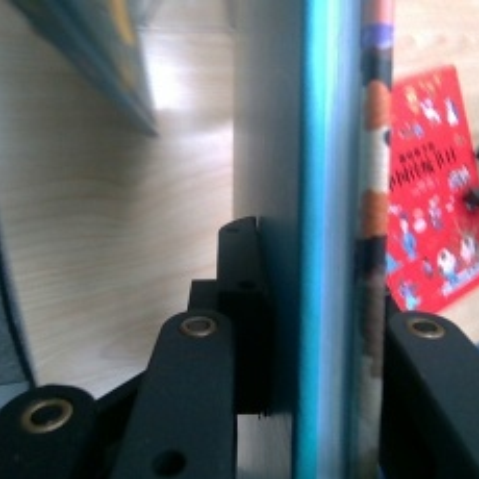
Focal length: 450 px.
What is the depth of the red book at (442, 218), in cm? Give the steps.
Physical size ≈ 25.9 cm
Edges: (442, 67), (442, 307)
Size in pixels = 307 − 67 = 240 px
Distance = focal length × physical size / size in pixels = 450 × 25.9 / 240 = 48.6 cm
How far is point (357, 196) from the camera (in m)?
0.060
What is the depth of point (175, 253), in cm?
36.0
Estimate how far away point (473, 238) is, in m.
0.510
